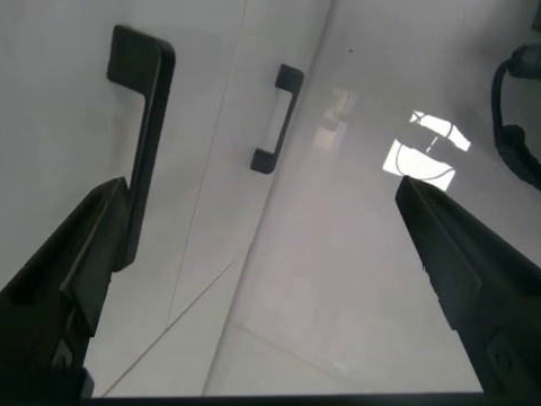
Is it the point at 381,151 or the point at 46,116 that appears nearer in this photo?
the point at 46,116

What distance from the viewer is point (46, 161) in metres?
0.12

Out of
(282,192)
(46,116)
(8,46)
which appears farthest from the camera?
(282,192)

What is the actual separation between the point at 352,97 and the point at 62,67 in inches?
18.55

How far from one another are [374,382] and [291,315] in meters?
0.17

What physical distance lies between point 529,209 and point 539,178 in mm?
134

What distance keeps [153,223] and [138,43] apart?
0.12m

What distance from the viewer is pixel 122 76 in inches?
5.50

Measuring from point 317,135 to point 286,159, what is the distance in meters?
0.06

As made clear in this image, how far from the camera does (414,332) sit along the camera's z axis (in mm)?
584

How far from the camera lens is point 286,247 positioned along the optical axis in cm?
62.3

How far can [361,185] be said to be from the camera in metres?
0.56

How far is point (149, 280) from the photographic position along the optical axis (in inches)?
10.19

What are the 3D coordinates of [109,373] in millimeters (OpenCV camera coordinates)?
(-120, 128, 261)

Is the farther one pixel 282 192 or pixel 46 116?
pixel 282 192

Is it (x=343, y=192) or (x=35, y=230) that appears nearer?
(x=35, y=230)

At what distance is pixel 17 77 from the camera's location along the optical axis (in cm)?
9.7

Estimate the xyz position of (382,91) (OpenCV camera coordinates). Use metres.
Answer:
(0.152, -0.153, 0.521)

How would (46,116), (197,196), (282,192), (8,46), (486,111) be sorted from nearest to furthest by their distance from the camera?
(8,46) < (46,116) < (197,196) < (486,111) < (282,192)

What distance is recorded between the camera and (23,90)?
10.1 cm

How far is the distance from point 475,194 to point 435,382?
0.30 m

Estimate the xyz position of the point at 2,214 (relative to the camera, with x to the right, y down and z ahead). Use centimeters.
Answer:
(-8.5, 0.4, 10.9)

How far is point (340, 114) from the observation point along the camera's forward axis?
0.55 meters
